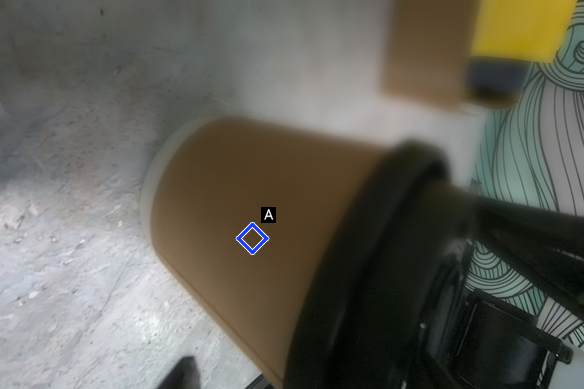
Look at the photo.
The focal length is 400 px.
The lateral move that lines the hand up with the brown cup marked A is 0.5 inches left.
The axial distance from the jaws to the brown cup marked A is 1.0 inches.
